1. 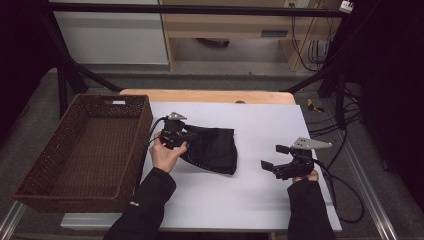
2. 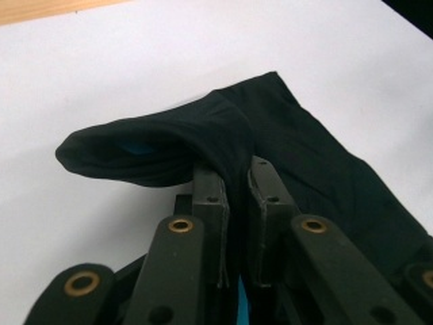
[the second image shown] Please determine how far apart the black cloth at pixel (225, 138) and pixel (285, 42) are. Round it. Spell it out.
ten inches

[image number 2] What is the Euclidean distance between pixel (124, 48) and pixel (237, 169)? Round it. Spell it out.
eight inches

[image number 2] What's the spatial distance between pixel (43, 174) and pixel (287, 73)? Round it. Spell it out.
nine inches

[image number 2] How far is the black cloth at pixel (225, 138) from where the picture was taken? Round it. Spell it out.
four inches

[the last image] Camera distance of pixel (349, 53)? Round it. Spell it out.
thirteen inches

